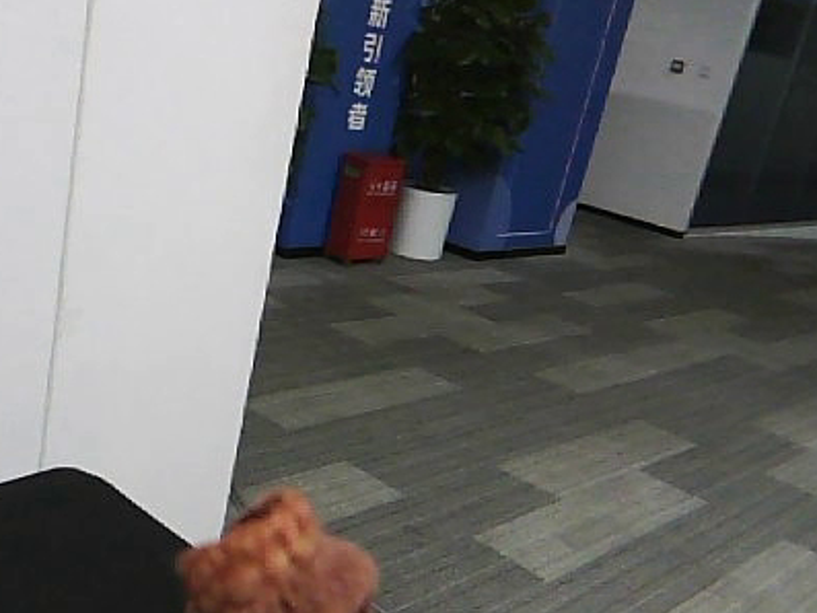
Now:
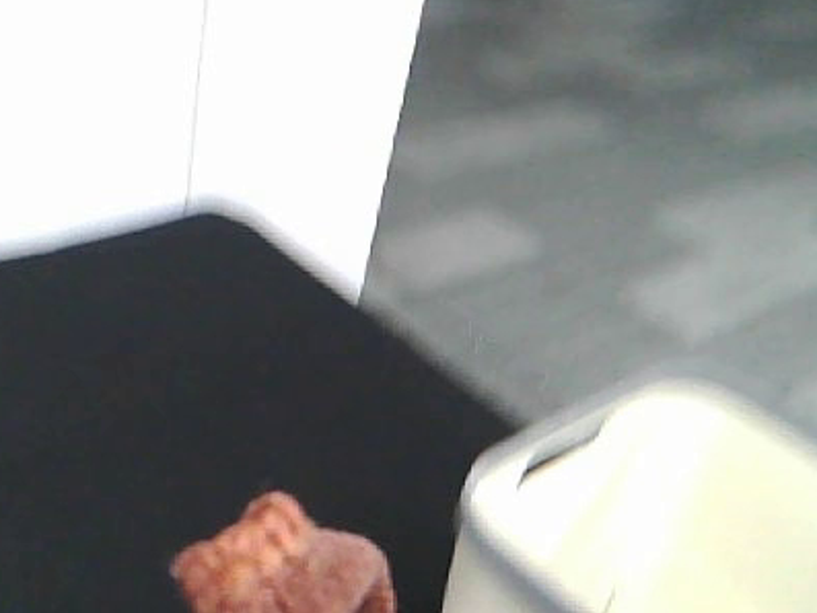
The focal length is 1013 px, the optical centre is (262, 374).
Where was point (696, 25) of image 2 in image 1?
[530, 290]
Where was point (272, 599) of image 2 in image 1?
moved
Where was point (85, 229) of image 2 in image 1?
out of view
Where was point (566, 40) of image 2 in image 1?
[416, 302]
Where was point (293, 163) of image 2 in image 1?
[149, 423]
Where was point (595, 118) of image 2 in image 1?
[445, 372]
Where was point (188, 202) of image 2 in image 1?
[43, 462]
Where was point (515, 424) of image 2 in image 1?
out of view
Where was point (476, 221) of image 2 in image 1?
[338, 468]
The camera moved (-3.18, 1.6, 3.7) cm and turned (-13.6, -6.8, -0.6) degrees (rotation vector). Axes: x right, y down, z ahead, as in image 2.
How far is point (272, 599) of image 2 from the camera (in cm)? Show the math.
Match in image 1: it moved, so can't triangulate
Estimated depth ≈ 9.7 cm
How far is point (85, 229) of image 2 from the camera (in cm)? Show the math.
Match in image 1: out of view, so can't triangulate
Estimated depth ≈ 120.2 cm
